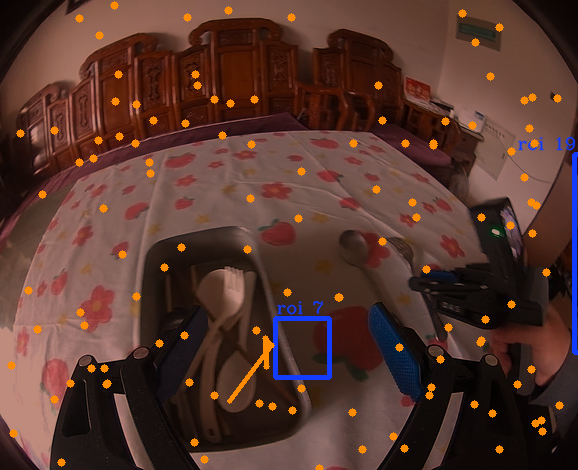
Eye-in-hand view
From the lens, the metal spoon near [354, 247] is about 28 cm away.
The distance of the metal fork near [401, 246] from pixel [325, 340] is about 19 cm.
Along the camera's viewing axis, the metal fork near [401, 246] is 30 cm out.
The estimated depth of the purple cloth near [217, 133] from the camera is 88 cm.
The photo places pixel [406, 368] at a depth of 7 cm.
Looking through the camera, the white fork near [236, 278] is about 21 cm away.
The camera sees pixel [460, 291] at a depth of 17 cm.
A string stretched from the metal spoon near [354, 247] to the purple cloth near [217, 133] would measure 88 cm.
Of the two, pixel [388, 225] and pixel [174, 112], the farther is pixel [174, 112].
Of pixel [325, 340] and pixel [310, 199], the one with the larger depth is pixel [310, 199].
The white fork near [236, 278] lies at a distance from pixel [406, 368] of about 18 cm.
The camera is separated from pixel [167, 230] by 30 cm.
